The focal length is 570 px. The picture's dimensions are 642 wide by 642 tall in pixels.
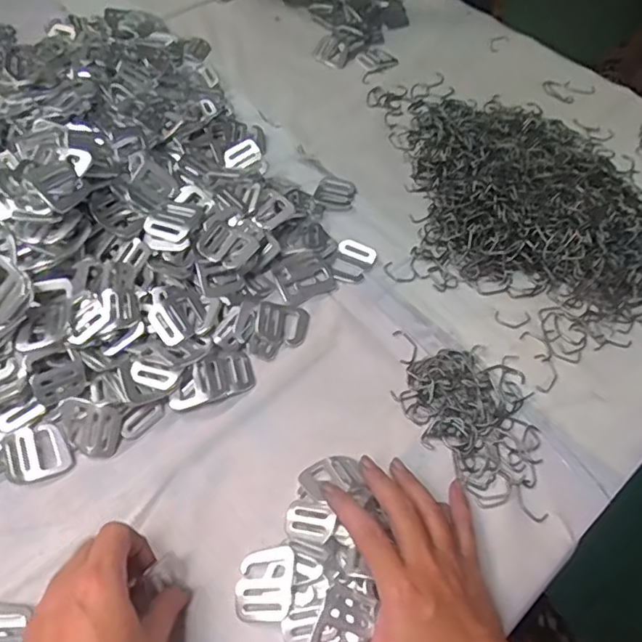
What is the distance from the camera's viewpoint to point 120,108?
23.15 inches

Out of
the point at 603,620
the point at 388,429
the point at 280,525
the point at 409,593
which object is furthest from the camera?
the point at 603,620

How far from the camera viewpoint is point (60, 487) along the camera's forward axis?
41.4cm

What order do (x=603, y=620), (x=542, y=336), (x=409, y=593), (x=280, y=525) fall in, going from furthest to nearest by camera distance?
1. (x=603, y=620)
2. (x=542, y=336)
3. (x=280, y=525)
4. (x=409, y=593)

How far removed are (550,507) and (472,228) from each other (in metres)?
0.26

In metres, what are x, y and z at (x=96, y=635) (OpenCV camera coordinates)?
(-0.114, 0.160, 0.291)

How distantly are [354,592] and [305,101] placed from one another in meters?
0.53

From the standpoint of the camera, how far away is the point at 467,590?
356 millimetres

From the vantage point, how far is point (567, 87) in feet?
2.33

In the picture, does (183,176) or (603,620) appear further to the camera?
(603,620)

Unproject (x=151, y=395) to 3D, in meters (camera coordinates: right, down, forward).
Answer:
(-0.131, 0.057, 0.443)

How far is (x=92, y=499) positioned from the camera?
40.8 centimetres

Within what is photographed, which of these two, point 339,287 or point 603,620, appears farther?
point 603,620

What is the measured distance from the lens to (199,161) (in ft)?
1.86

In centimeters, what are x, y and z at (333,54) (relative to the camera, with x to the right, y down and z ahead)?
(1.6, -33.8, 72.7)

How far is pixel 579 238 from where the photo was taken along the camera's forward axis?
0.52m

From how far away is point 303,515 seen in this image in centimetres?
40.5

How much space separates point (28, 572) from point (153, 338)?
7.21 inches

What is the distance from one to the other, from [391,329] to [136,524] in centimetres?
25.5

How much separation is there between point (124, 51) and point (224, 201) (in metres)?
0.27

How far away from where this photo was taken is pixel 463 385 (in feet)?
1.54

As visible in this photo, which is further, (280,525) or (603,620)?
(603,620)

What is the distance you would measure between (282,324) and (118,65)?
380mm
